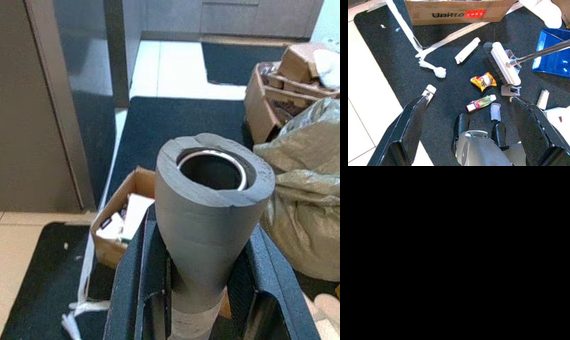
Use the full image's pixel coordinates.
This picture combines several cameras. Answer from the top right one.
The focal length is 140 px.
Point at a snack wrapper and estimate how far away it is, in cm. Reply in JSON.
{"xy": [483, 80], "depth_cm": 67.8}
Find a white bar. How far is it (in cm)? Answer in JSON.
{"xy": [467, 50], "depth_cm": 69.5}
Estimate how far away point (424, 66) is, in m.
0.67
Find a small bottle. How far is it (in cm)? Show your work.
Position in the image: (481, 102)
Opposite edges: (466, 108), (496, 97)
Size in the image = sqrt((496 - 466)^2 + (108 - 97)^2) = 32 px
Physical size: about 16.4 cm
Depth = focal length * physical size / size in the image = 140 * 16.4 / 32 = 71.8 cm
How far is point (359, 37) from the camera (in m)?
0.67
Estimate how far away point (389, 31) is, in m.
0.68
